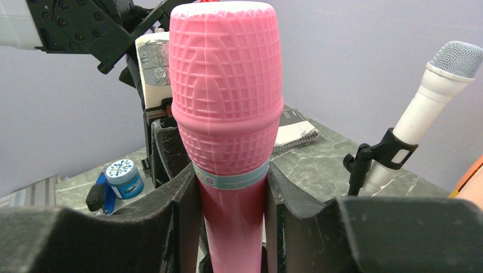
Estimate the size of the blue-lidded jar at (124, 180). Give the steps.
Physical size ≈ 8.8 cm
Opposite edges: (116, 161), (132, 196)
Size in pixels = √((132 − 116)² + (196 − 161)²) = 38 px
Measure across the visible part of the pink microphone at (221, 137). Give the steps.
Physical size ≈ 3.5 cm
Opposite edges: (182, 139), (276, 135)
Size in pixels = √((276 − 182)² + (139 − 135)²) = 94 px
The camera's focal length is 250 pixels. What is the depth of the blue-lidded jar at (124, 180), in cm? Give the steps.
Depth = focal length × physical size / size in pixels = 250 × 8.8 / 38 = 57.9 cm
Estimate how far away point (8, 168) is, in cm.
57.8
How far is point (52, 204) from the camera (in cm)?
56.7
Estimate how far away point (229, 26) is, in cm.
6.8
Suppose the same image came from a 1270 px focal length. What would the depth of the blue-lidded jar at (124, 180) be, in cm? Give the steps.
Depth = focal length × physical size / size in pixels = 1270 × 8.8 / 38 = 294.1 cm
